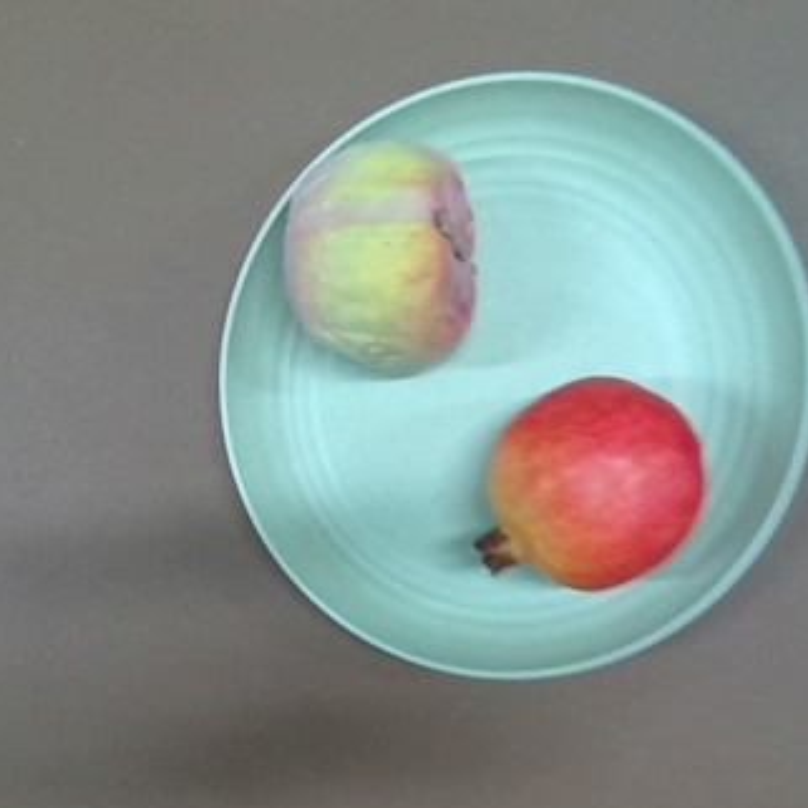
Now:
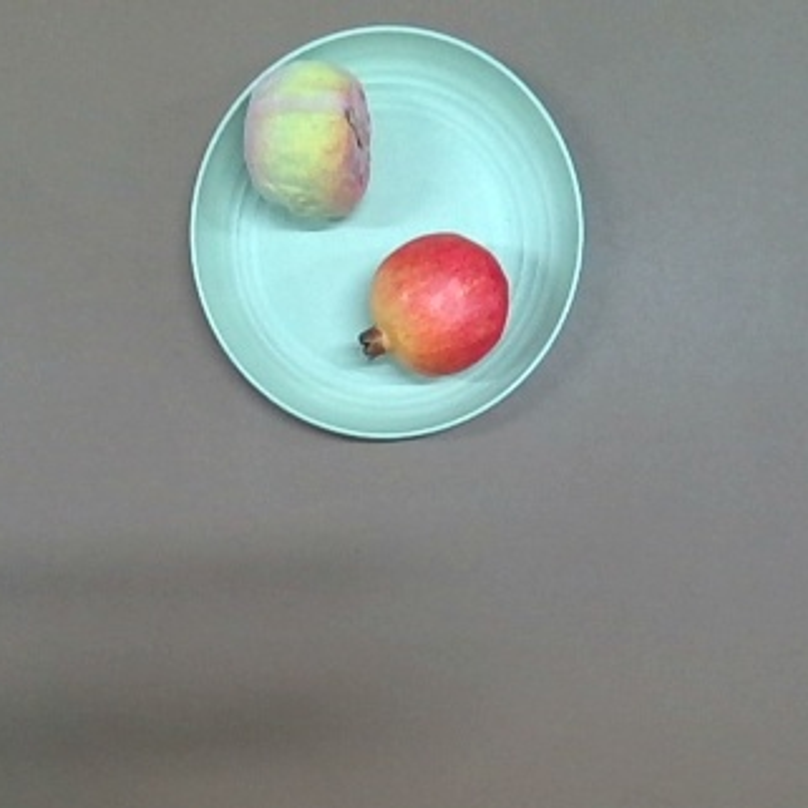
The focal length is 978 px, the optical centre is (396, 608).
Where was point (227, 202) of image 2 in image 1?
[272, 349]
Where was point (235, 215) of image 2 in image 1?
[284, 365]
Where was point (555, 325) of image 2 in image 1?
[774, 498]
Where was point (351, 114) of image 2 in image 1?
[442, 218]
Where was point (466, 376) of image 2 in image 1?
[640, 580]
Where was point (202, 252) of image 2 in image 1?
[238, 423]
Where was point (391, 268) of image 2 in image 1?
[520, 444]
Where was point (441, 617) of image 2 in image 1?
out of view
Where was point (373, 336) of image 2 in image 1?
[497, 542]
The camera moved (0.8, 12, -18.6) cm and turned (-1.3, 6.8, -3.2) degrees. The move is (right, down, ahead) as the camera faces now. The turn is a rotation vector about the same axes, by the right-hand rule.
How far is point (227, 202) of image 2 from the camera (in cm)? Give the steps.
In image 1: (272, 349)
Lens distortion: small
With the camera's turn undone = (272, 349) rotated by (1.3, -6.8, 3.2) degrees = (166, 309)
Parallax in y = 309 - 202 = 107 px
Pixels from centre = 309 - 608 = -299 px
Depth = (focal length · move down - pixels from centre · move ahead) / parallax = (978 · 12 - (-299) · (-18.6)) / 107 = (11736 - 5561.4) / 107 = 6174.6 / 107 = 57.7 cm
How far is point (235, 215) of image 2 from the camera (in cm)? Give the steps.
In image 1: (284, 365)
Lens distortion: small
With the camera's turn undone = (284, 365) rotated by (1.3, -6.8, 3.2) degrees = (178, 327)
Parallax in y = 327 - 215 = 112 px
Pixels from centre = 327 - 608 = -281 px
Depth = (focal length · move down - pixels from centre · move ahead) / parallax = (978 · 12 - (-281) · (-18.6)) / 112 = (11736 - 5226.6) / 112 = 6509.4 / 112 = 58.1 cm
